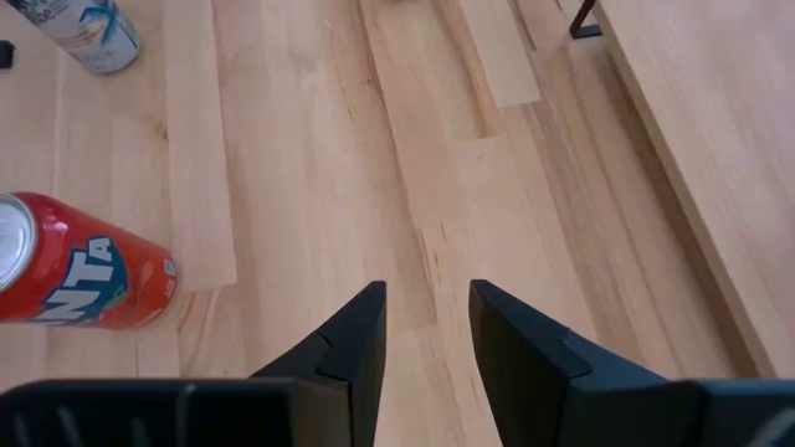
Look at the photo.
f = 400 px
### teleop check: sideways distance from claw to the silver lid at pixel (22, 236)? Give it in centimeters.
left by 18.2 cm

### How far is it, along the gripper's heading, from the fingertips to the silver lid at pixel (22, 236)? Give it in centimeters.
7.4 cm

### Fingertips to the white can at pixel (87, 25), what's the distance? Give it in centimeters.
36.1 cm

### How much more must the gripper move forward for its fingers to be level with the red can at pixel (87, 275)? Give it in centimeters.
8.9 cm

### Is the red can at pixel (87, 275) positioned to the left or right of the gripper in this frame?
left

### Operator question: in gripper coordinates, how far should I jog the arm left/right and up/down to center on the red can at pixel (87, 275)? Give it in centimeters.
left by 17.1 cm, down by 4.2 cm

